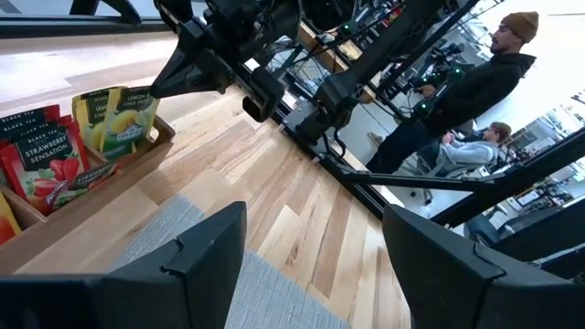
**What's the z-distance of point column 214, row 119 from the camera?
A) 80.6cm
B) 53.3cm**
B) 53.3cm

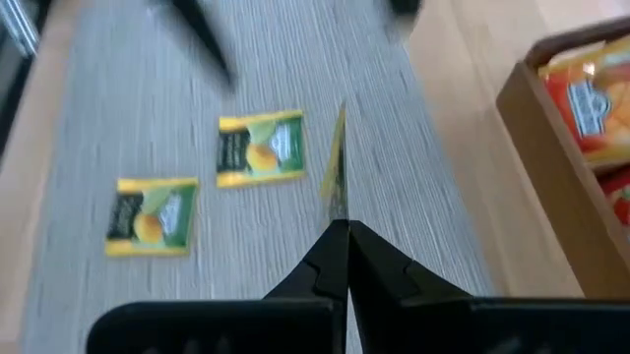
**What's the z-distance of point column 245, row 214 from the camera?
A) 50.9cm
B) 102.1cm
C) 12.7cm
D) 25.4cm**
D) 25.4cm

